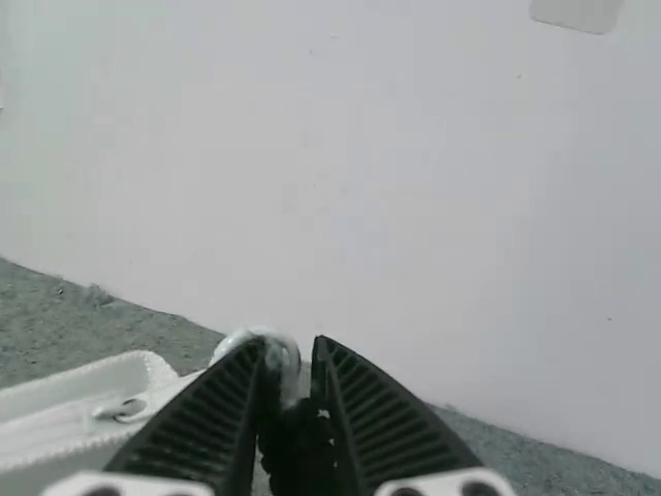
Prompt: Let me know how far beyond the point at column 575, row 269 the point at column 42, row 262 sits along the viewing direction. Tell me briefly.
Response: 250 millimeters behind.

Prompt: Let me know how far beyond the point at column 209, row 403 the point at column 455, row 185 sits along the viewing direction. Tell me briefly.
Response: 292 millimeters behind.

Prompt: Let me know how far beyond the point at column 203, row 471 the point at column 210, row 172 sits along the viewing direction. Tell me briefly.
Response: 397 millimeters behind.

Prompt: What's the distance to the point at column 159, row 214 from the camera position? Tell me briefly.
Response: It's about 524 millimeters away.

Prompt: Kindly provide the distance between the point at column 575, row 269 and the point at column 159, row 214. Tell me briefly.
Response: I'd say 422 millimeters.

